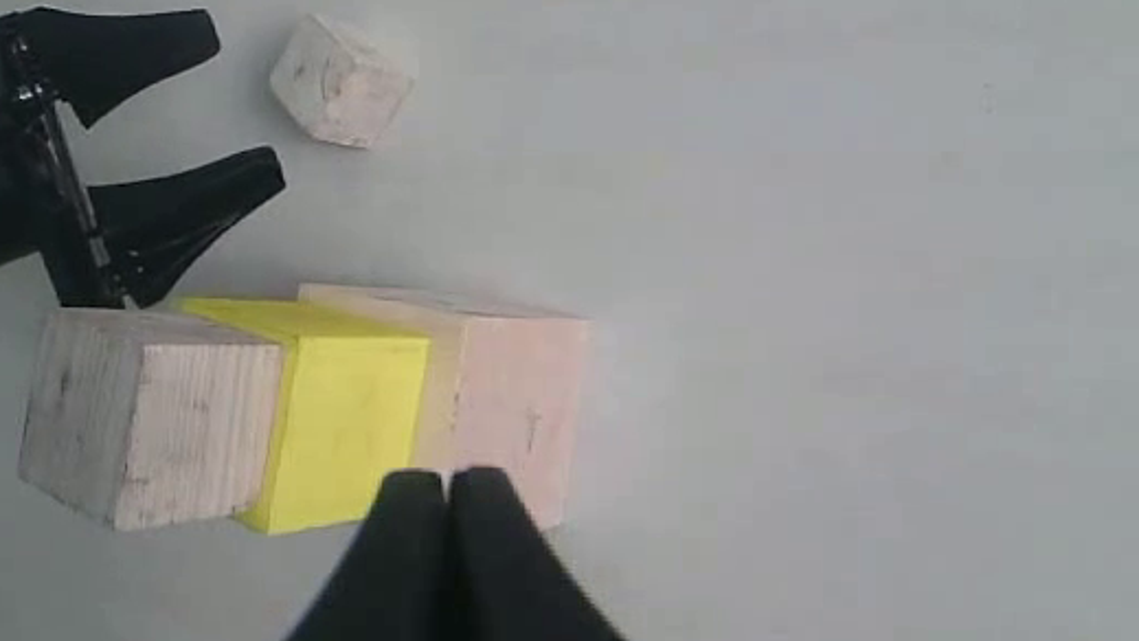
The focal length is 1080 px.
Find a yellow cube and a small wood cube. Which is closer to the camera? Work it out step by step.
Yellow cube: at (352, 380), depth ≈ 35.0 cm
Small wood cube: at (152, 411), depth ≈ 29.6 cm
Comparison: 29.6 < 35.0
Answer: small wood cube
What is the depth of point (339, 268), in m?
0.511
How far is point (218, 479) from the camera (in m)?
0.316
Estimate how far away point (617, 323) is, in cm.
41.9
